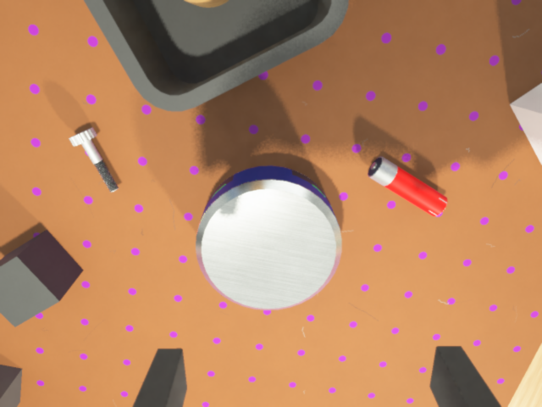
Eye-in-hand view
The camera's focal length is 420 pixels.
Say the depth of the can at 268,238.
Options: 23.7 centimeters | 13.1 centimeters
23.7 centimeters
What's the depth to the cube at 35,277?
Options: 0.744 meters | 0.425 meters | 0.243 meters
0.243 meters
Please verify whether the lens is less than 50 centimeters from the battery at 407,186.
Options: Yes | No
Yes
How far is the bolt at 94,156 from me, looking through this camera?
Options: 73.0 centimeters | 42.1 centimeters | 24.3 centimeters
24.3 centimeters
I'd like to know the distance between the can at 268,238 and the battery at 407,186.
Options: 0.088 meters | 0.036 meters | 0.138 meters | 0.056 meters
0.088 meters
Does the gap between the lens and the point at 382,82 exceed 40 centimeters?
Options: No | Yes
No
